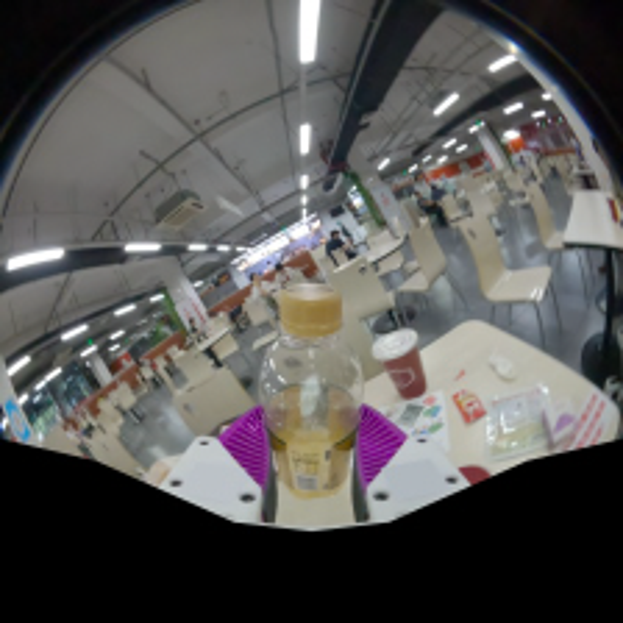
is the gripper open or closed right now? It's partly open, with its purple fingers on either side of a bottle.
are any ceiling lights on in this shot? Yes, several are lit.
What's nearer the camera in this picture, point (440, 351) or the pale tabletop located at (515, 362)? The pale tabletop located at (515, 362), by the look of it.
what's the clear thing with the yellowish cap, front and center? A plastic bottle
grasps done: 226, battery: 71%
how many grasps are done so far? 226 grasps are done so far.
